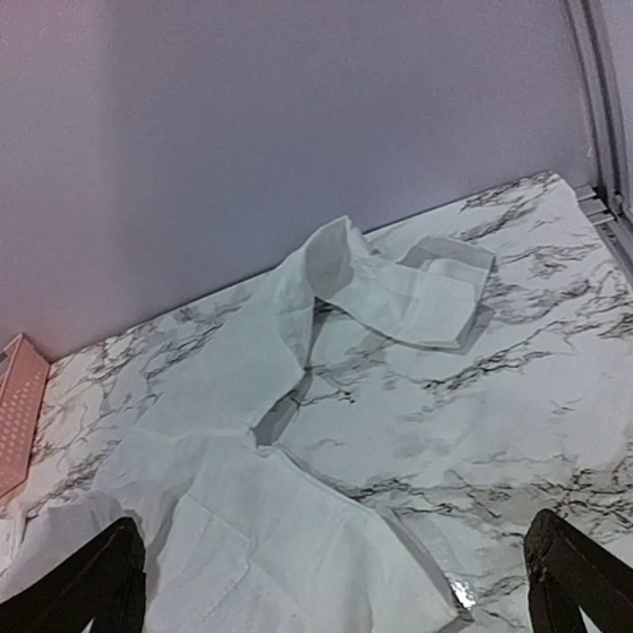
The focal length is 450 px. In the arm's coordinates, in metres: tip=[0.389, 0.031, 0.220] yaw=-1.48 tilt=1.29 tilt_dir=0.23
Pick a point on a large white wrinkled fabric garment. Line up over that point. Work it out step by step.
Large white wrinkled fabric garment: pixel (257, 547)
Spot straight below the gripper: (483, 619)
Offset right in the image ≈ -0.154 m
Offset up in the image ≈ 0.071 m
Image right, in the arm's axes = (cos(yaw), sin(yaw)) = (cos(-1.48), sin(-1.48)) = (0.091, -0.996)
Image up, in the arm's axes = (-sin(yaw), cos(yaw)) = (0.996, 0.091)
Move = offset right * image right + offset up * image up = -0.154 * (0.091, -0.996) + 0.071 * (0.996, 0.091) = (0.057, 0.160) m
Target = tip + move = (0.389, 0.031) + (0.057, 0.160) = (0.446, 0.191) m
Distance to move = sqrt(0.057^2 + 0.160^2) = 0.170 m
Already lined up (within 0.02 m)? 0.170 >= 0.02, so no
